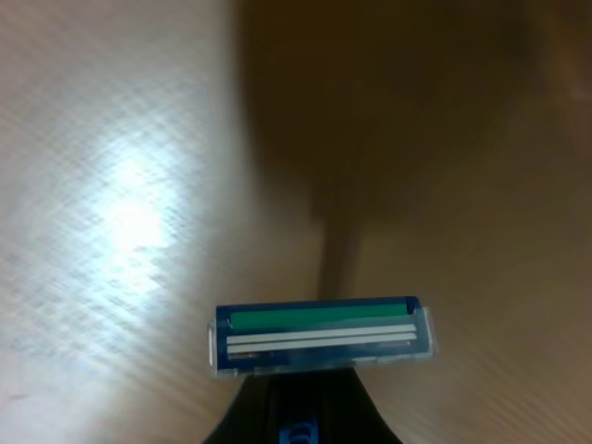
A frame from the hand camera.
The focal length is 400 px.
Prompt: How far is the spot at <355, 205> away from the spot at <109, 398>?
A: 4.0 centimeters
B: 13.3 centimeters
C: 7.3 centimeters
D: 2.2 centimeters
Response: B

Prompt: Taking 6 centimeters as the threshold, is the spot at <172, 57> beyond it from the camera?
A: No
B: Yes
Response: B

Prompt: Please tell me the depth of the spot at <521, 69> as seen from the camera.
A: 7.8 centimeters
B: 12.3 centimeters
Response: B

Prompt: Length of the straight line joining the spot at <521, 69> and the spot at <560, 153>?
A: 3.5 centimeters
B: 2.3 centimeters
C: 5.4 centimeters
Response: A

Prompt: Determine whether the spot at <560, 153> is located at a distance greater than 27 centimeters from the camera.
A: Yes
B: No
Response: B

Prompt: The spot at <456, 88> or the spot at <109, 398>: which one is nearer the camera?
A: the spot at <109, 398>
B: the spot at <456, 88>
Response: B

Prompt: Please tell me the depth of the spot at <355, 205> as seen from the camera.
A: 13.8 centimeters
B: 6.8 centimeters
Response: A

